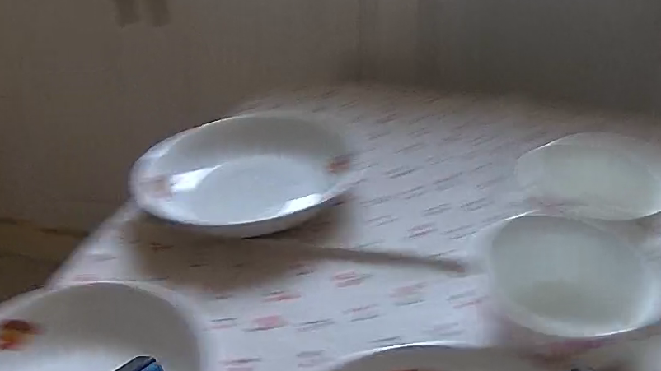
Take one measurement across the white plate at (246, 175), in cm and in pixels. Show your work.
Actual size ≈ 18.0 cm
Edge pixels: (136, 201), (352, 151)
Apparent size = √((352 - 136)² + (201 - 151)²) = 222 px
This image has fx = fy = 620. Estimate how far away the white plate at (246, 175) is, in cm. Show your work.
Depth = focal length · actual size / apparent size = 620 · 18.0 / 222 = 50.3 cm
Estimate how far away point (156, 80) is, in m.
0.967
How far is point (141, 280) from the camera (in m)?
0.419
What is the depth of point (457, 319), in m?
0.376
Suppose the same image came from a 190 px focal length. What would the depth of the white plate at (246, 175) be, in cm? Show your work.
Depth = focal length · actual size / apparent size = 190 · 18.0 / 222 = 15.4 cm
